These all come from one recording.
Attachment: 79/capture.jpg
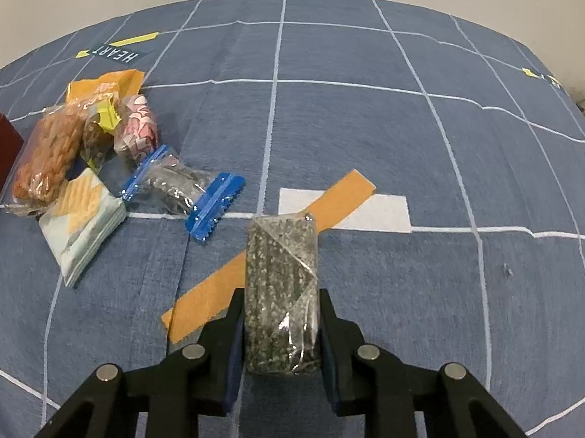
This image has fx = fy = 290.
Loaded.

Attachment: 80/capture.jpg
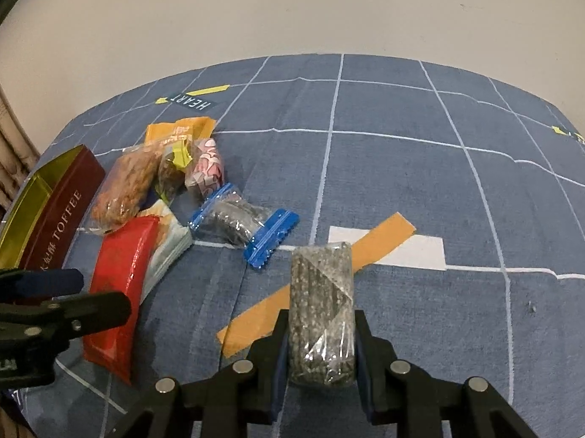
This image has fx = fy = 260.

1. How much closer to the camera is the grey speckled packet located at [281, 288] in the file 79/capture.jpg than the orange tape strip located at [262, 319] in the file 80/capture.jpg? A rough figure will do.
34 mm.
